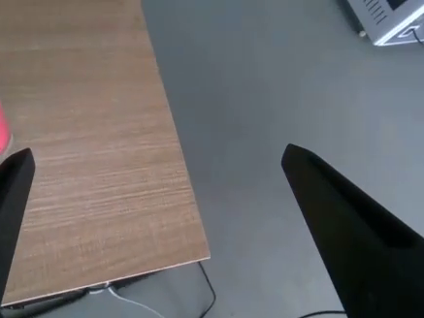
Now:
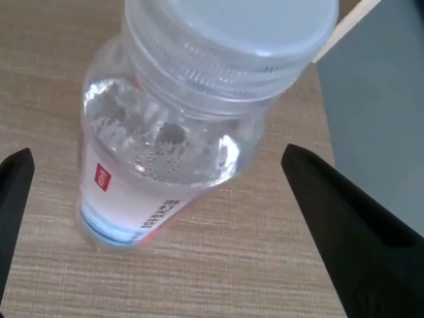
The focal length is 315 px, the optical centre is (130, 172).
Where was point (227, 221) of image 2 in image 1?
[76, 133]
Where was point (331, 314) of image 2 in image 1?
[165, 179]
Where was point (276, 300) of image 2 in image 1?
[121, 178]
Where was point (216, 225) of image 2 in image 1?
[67, 137]
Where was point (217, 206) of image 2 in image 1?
[66, 124]
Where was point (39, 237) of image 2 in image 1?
out of view
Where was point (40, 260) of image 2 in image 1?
out of view
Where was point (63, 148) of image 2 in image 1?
out of view
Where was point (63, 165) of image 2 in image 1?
out of view
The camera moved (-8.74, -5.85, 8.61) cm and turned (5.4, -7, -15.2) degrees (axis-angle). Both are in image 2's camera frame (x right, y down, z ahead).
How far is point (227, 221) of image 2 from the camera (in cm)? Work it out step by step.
Match in image 1: (76, 133)
Lens distortion: small
With the camera's turn undone = (76, 133) rotated by (-5.4, 7, 15.2) degrees = (123, 155)
Shift in x = 123 - 227 = -104 px
Pixels from centre = 123 - 130 = -7 px
Depth = (focal length · move right - pixels from centre · move ahead) / shift = (315 · (-8.74) - (-7) · 8.61) / (-104) = (-2753.1 - (-60.27)) / (-104) = -2692.83 / (-104) = 25.9 cm
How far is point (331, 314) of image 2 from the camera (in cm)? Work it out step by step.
Match in image 1: (165, 179)
Lens distortion: too large to triangulate
Depth ≈ 24.2 cm
